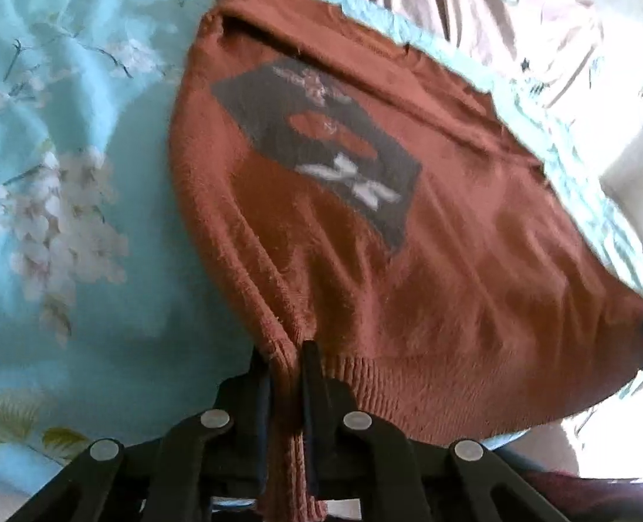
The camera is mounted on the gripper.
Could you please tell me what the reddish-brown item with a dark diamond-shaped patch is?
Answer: A knit sweater
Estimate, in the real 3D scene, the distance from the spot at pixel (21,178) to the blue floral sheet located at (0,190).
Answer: Somewhere around 1.1 centimeters.
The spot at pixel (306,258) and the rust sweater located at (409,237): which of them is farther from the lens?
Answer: I think the rust sweater located at (409,237).
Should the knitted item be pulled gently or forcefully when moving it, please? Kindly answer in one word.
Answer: Gently
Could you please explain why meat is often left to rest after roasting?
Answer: Resting helps the meat keep more of its juices when it is sliced.
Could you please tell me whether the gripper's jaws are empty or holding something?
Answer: The jaws are holding a bunched-up edge of fabric.
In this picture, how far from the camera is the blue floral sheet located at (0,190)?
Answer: 10.2 centimeters or so.
